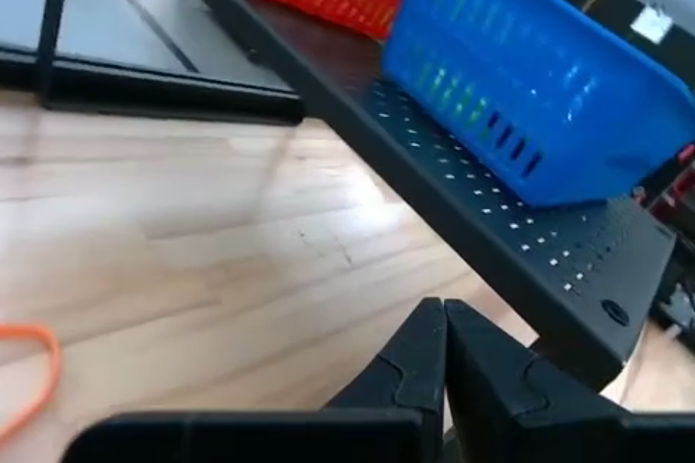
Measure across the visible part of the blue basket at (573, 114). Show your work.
Physical size ~ 5.7 cm
Edge pixels: (471, 150), (591, 20)
Size in the image = sqrt((591 - 471)**2 + (150 - 20)**2) = 177 px
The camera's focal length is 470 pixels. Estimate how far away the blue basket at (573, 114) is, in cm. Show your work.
Distance = focal length * physical size / size in the image = 470 * 5.7 / 177 = 15.1 cm
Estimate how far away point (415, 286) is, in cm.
35.1
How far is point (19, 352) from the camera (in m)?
0.171
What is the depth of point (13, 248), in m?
0.200
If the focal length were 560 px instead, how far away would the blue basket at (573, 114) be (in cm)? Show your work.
Distance = focal length * physical size / size in the image = 560 * 5.7 / 177 = 18.0 cm
